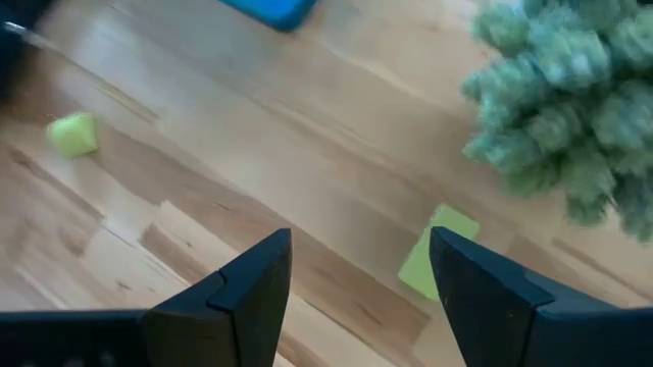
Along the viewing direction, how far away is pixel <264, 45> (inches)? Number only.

11

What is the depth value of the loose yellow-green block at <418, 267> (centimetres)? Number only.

23

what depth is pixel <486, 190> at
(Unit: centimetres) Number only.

24

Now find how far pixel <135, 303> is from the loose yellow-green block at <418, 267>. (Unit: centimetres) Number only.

23

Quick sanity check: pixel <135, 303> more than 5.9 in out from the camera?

yes

